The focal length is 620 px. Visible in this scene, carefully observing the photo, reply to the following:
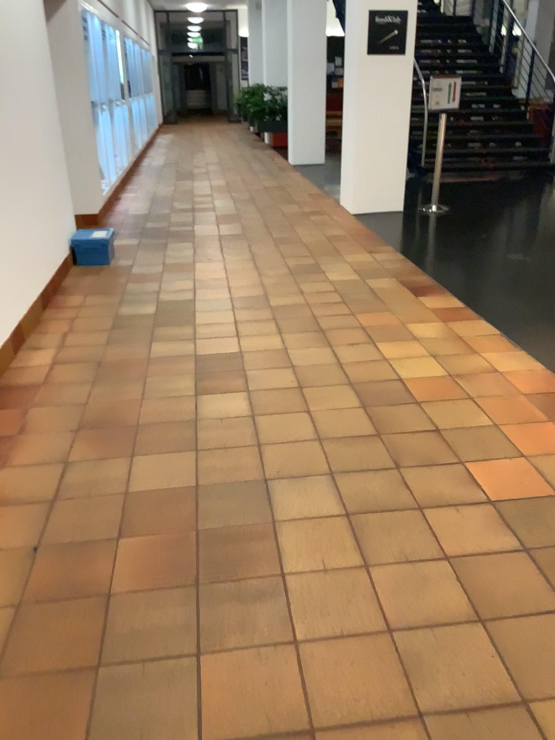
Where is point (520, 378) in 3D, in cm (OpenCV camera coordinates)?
(119, 8, 300)

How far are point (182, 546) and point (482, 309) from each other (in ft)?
9.11

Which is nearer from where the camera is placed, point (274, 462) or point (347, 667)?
point (347, 667)

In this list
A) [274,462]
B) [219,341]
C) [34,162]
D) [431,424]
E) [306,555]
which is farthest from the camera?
[34,162]

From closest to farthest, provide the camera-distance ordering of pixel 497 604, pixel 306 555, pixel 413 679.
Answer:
pixel 413 679 < pixel 497 604 < pixel 306 555

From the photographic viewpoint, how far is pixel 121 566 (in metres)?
1.89

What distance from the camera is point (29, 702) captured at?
1.46 m

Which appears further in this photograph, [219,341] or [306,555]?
[219,341]

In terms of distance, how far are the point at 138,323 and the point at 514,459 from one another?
2382 millimetres

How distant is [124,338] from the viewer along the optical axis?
362cm

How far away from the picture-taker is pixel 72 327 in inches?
150

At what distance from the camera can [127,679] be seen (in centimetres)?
152

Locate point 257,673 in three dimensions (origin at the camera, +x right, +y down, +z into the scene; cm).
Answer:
(-5, 77, 153)

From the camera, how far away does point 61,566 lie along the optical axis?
189 centimetres

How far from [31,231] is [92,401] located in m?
1.59

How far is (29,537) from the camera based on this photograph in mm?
2018

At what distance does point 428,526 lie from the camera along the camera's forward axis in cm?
202

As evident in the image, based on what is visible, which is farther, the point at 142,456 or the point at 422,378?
the point at 422,378

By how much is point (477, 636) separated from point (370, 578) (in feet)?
1.08

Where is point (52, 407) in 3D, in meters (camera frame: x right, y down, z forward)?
(-1.03, 0.21, 2.85)

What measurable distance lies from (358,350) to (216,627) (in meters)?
2.00

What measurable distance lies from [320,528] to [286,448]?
0.52 metres

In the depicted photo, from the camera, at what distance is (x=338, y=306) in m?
4.09
